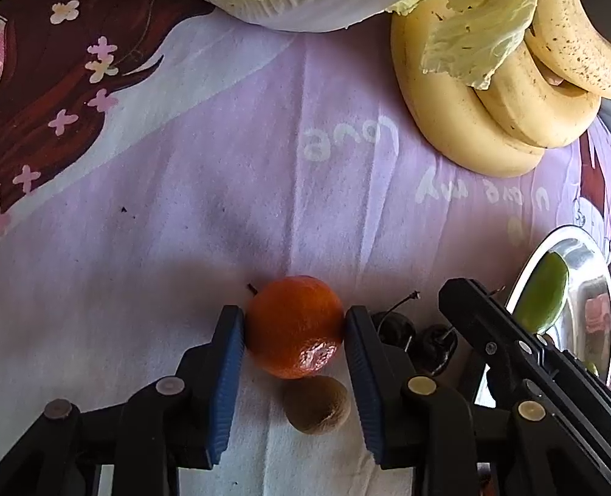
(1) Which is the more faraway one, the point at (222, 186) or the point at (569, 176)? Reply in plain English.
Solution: The point at (569, 176) lies farther out.
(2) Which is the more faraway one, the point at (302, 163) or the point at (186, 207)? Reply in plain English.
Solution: The point at (302, 163) lies farther out.
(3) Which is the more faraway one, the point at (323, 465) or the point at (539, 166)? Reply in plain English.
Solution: The point at (539, 166) lies farther out.
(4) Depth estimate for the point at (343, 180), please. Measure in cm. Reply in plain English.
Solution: The point at (343, 180) sits about 15.9 cm away.
